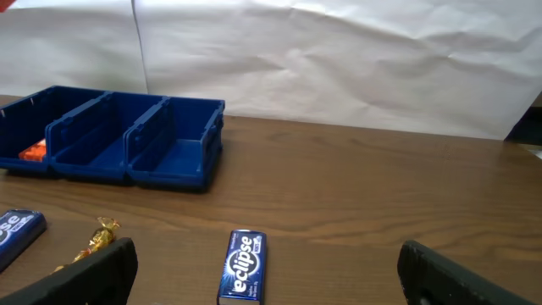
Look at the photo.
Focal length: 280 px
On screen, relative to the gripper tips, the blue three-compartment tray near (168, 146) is higher.
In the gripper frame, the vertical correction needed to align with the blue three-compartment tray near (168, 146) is 13.4 centimetres down.
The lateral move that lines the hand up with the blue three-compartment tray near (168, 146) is 17.6 centimetres left.
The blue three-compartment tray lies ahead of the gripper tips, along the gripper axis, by 33.8 centimetres.
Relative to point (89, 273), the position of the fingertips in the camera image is higher.
